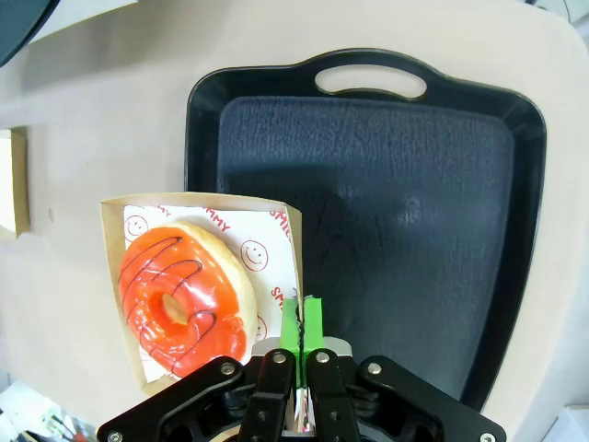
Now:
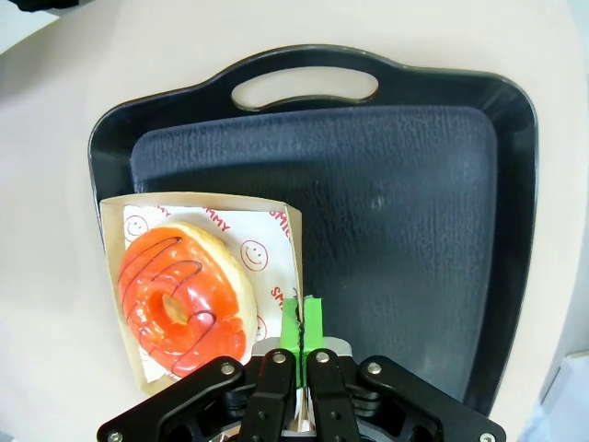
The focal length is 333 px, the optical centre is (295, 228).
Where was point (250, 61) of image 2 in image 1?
[332, 54]
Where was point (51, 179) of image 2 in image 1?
[138, 122]
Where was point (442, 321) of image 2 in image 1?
[454, 295]
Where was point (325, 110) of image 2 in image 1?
[383, 102]
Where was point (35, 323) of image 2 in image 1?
[83, 253]
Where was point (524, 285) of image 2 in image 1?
[527, 269]
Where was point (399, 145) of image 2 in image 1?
[437, 137]
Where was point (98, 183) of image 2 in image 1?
[191, 127]
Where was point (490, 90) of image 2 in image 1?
[511, 104]
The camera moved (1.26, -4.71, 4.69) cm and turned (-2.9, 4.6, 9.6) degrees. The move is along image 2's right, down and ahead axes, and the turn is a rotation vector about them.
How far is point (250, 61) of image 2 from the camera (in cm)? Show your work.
In image 1: (332, 54)
Lens distortion: too large to triangulate
Depth ≈ 15.6 cm
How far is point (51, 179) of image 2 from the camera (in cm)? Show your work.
In image 1: (138, 122)
Lens distortion: too large to triangulate
Depth ≈ 22.3 cm
